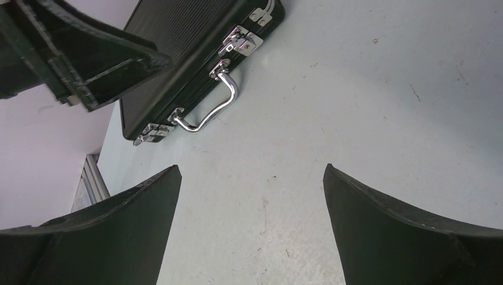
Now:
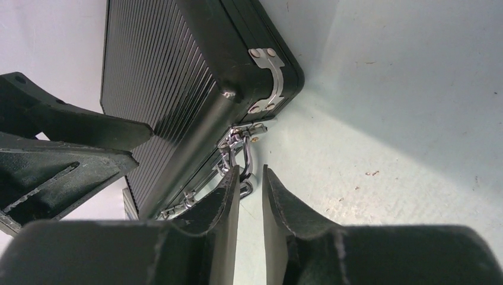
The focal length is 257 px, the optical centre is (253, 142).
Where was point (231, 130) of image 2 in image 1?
[236, 28]
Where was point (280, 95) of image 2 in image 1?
[271, 13]
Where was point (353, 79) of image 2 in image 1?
[311, 14]
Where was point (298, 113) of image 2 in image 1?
[276, 39]
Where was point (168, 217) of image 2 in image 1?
[149, 134]
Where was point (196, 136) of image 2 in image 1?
[213, 29]
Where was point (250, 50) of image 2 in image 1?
out of view
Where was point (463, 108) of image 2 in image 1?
[358, 19]
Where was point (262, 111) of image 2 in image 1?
[256, 24]
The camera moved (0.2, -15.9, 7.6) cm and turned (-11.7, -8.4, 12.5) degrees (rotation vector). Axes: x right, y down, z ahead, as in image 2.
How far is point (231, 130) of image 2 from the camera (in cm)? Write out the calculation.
In image 1: (236, 28)
Lens distortion: small
Corrected for the turn = (236, 28) rotated by (11.7, 8.4, -12.5) degrees = (241, -38)
Shift in y = -38 - 130 = -168 px
Pixels from centre = -38 - 142 = -180 px
Depth = (focal length * move down - pixels from centre * move ahead) / shift = (257 * (-15.9) - (-180) * 7.6) / (-168) = (-4086.3 - (-1368)) / (-168) = -2718.3 / (-168) = 16.2 cm
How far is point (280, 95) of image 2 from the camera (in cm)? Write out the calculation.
In image 1: (271, 13)
Lens distortion: small
Corrected for the turn = (271, 13) rotated by (11.7, 8.4, -12.5) degrees = (275, -69)
Shift in y = -69 - 95 = -164 px
Pixels from centre = -69 - 142 = -211 px
Depth = (focal length * move down - pixels from centre * move ahead) / shift = (257 * (-15.9) - (-211) * 7.6) / (-164) = (-4086.3 - (-1603.6)) / (-164) = -2482.7 / (-164) = 15.1 cm
